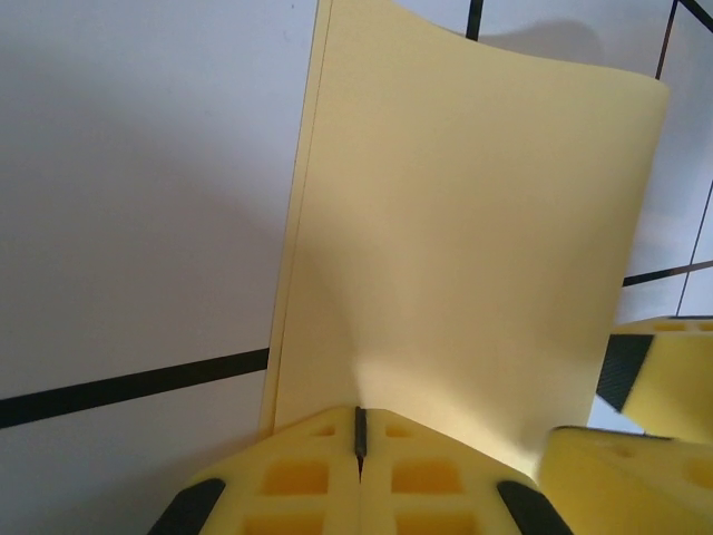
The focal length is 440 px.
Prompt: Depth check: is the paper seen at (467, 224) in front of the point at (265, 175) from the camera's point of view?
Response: no

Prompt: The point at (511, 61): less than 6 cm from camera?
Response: no

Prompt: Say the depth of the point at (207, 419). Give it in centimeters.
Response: 7.3 cm

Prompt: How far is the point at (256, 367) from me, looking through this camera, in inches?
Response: 3.0 in

